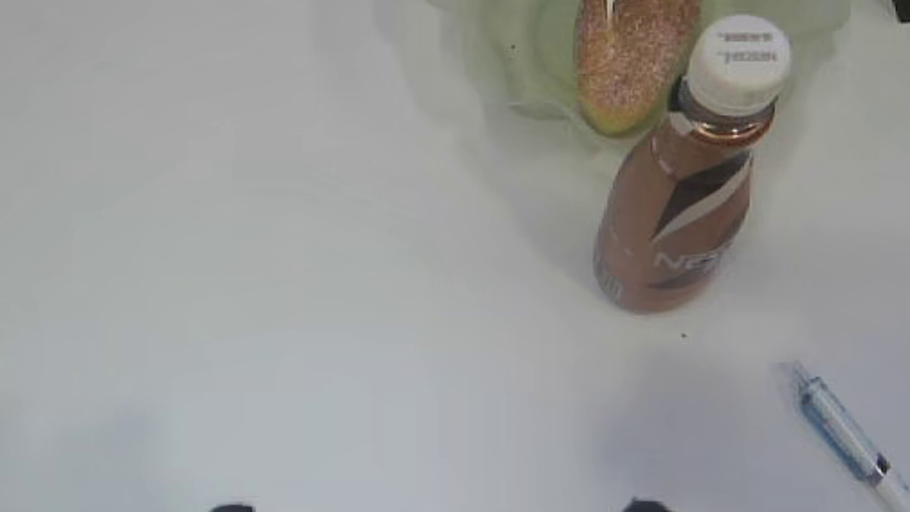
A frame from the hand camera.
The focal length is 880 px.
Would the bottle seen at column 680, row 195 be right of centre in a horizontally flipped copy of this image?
no
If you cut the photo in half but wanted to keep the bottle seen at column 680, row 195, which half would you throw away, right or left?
left
